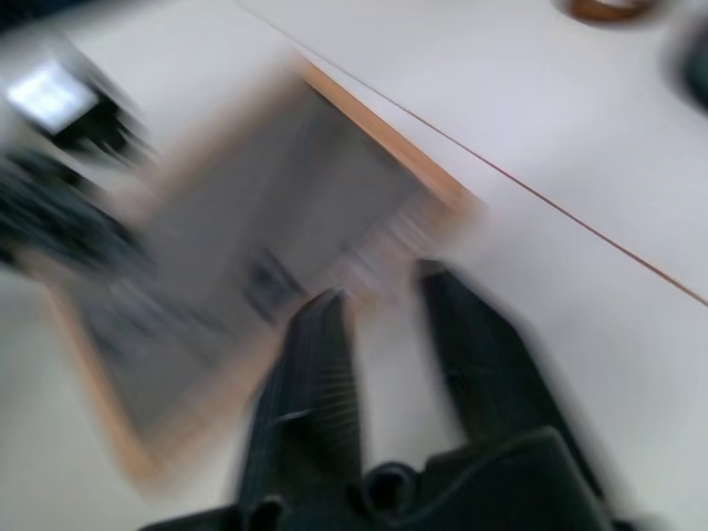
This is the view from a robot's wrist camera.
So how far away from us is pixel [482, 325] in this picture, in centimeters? approx. 7.5 centimetres
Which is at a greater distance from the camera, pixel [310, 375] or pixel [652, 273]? pixel [652, 273]
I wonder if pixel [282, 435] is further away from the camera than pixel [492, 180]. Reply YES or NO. NO
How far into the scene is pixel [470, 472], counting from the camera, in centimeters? approx. 5.3 centimetres
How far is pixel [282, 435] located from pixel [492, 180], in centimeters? approx. 27.2 centimetres
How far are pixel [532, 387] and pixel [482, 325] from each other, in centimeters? approx. 1.3 centimetres
